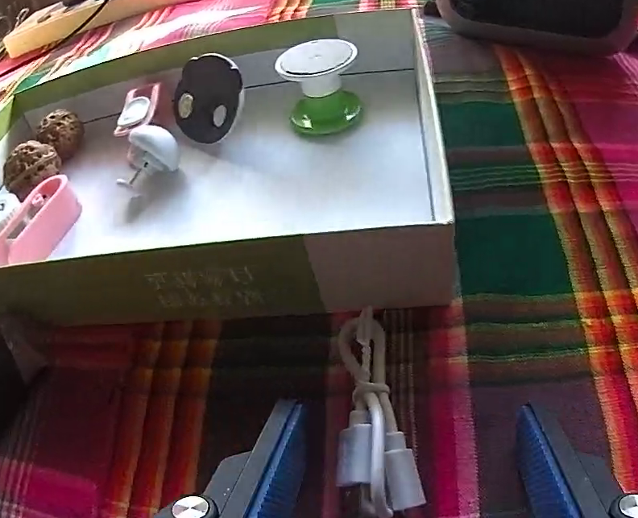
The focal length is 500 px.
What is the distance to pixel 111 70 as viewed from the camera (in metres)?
0.241

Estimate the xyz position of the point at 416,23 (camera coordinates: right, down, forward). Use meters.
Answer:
(0.039, -0.103, 0.196)

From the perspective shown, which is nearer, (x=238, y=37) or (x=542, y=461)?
(x=542, y=461)

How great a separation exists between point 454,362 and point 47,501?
0.133 m

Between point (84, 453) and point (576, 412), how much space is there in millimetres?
145

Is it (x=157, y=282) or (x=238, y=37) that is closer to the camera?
(x=157, y=282)

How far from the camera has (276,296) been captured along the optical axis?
0.140 metres

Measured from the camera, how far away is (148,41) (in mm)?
338

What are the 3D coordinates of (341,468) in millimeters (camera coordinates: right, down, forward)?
(4, 50, 113)

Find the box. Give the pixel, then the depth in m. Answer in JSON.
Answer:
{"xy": [379, 271], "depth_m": 0.130}

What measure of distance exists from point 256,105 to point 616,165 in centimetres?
16.6

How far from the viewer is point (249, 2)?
0.360m

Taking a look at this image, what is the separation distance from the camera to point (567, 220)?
156 millimetres

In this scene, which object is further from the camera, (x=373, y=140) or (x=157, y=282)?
(x=373, y=140)

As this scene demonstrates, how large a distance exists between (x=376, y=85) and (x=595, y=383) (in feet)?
0.552

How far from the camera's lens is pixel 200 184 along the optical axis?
0.664ft

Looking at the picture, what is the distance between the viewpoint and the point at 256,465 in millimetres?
91

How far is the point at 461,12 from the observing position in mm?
237
